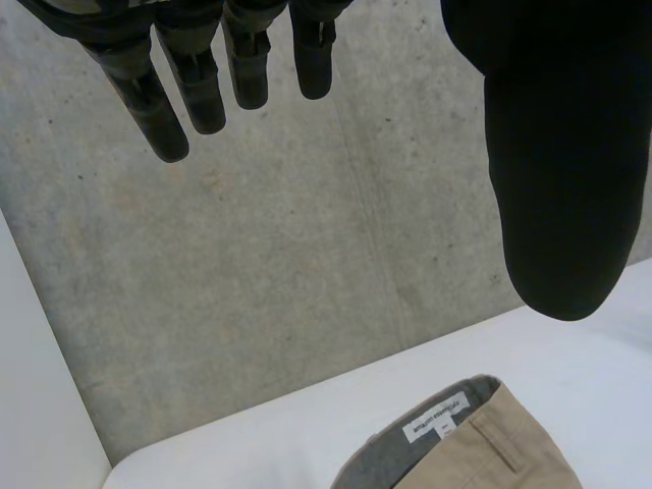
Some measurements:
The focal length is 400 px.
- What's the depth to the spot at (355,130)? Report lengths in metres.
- Around 0.709 m
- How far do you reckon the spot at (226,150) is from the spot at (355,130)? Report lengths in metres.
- Around 0.226 m
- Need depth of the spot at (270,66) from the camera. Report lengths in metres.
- Around 0.669 m
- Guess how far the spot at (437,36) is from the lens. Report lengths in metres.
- Around 0.716 m
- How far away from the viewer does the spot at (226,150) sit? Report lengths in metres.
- Around 0.673 m
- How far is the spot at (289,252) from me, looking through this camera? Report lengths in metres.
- Around 0.713 m
